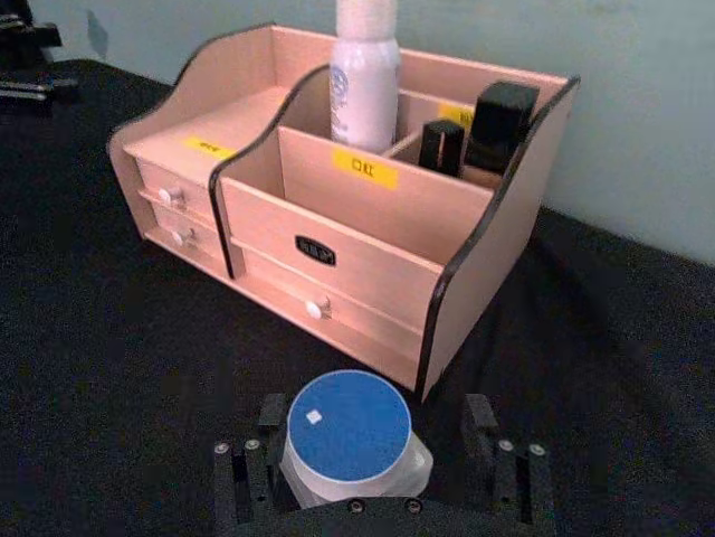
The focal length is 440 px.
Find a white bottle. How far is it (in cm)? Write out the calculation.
Pixel: (365, 84)
Edges: (330, 76), (397, 76)
Apparent size = 397 - 330 = 67 px
Real size ≈ 4.1 cm
Depth = focal length × real size / apparent size = 440 × 4.1 / 67 = 26.9 cm
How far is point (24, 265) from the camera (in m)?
0.353
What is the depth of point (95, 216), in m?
0.408
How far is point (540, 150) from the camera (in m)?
0.262
